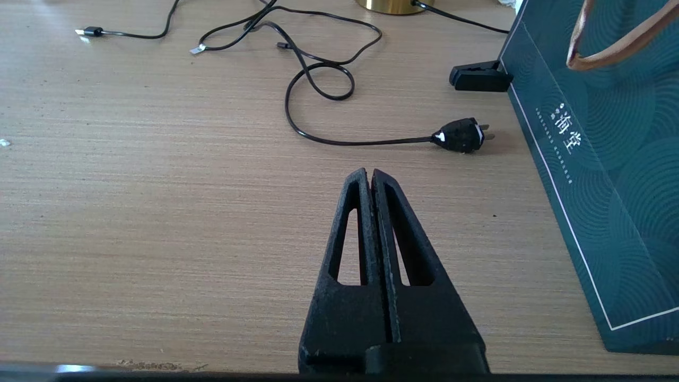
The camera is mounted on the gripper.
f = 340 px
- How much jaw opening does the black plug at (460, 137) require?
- About 0.034 meters.
